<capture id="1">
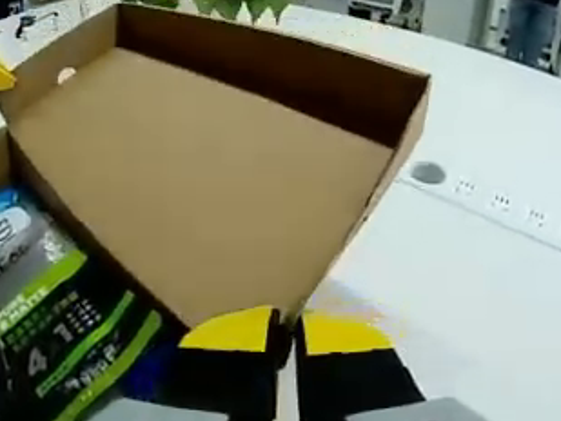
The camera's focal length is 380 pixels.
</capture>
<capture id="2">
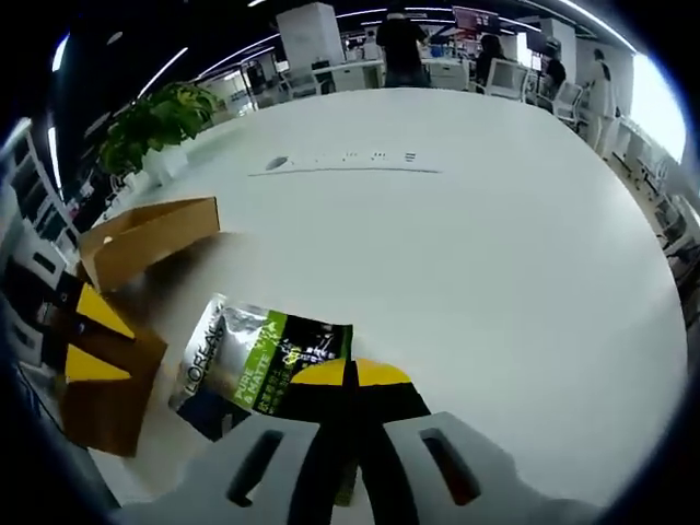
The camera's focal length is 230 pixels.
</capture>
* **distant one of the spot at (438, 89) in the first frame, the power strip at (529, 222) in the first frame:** spot at (438, 89) in the first frame
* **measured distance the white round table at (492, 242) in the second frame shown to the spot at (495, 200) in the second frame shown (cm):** 6.3
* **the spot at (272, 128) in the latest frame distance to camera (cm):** 51.6
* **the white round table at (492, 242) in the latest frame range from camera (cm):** 17.1
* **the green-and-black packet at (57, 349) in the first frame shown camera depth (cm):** 15.4
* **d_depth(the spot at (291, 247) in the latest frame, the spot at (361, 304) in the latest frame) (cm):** 5.0
